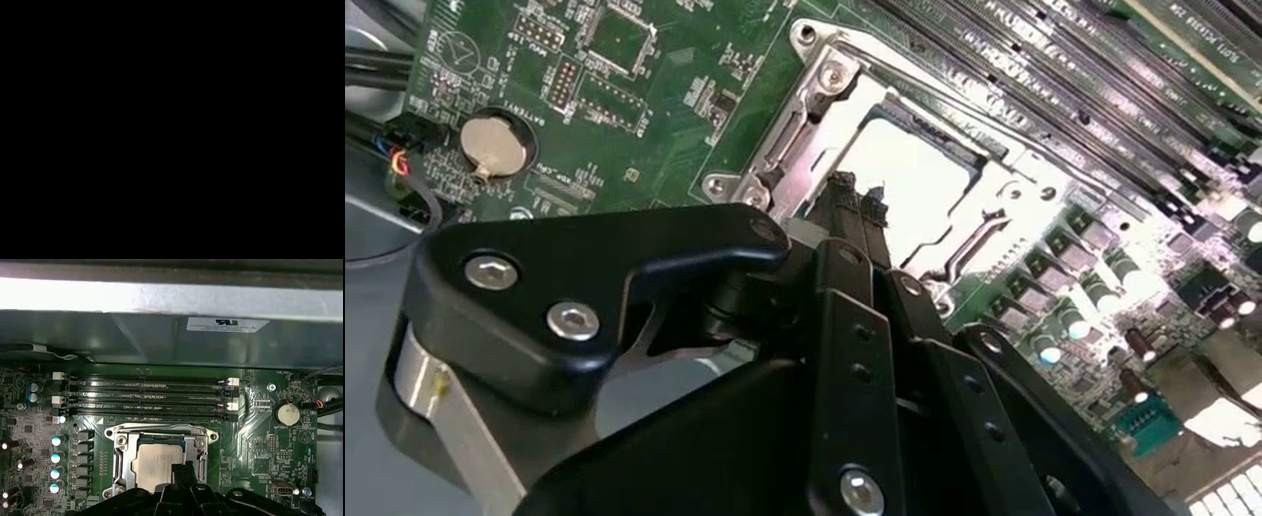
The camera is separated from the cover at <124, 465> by 186 millimetres.
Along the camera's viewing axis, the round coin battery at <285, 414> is 188 millimetres out.
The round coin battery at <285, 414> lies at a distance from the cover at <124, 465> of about 150 millimetres.
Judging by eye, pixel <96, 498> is 191 millimetres from the camera.
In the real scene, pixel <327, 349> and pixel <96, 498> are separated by 210 millimetres, point to point.
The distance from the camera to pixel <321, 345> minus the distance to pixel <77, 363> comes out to -82 millimetres.
